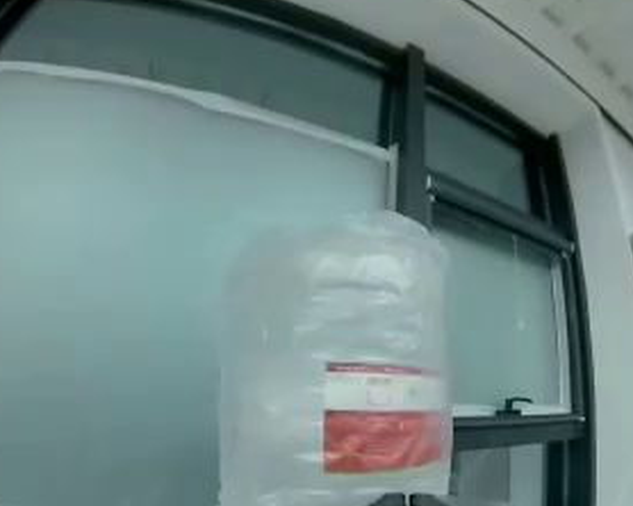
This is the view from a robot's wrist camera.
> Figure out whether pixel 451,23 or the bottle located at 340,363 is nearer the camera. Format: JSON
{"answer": "bottle located at 340,363"}
